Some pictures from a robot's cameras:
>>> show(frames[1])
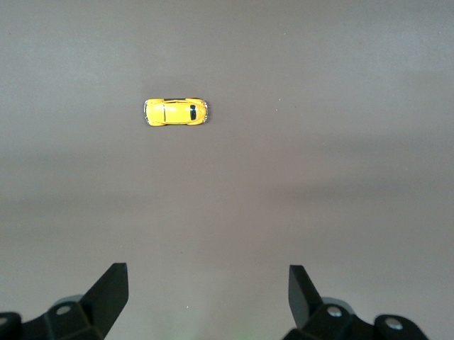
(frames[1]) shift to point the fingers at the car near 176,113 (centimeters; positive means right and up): (-7.6, 12.3)
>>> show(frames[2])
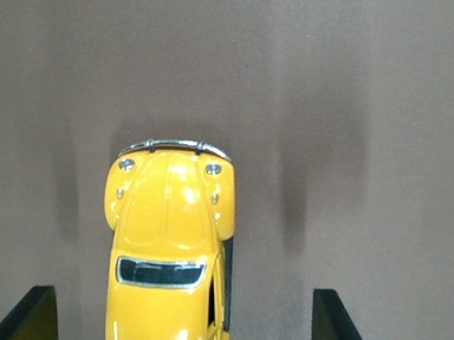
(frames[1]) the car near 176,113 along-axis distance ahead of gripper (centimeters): 32.1
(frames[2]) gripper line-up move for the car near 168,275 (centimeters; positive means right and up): (-0.6, 1.3)
